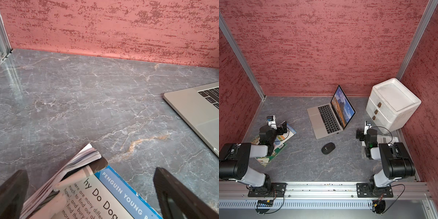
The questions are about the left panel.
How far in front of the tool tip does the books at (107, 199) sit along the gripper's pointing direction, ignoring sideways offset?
0.026 m along the approach axis.
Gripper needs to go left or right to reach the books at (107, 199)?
I'd say right.
